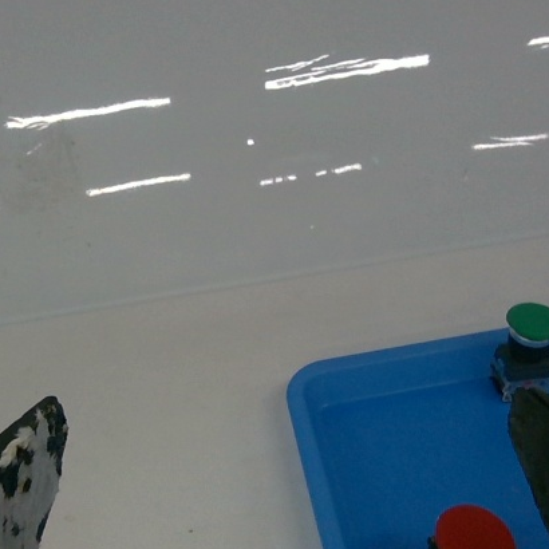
Project the fingertip-to-green button at (534,322) vector onto the approach axis: how long is it?
Roughly 248 millimetres
Left or right of the gripper: the green button at (534,322)?
Right
In gripper coordinates, how is the red button at (476,542) offset from the fingertips?
107 millimetres right; 176 millimetres down; 92 millimetres forward
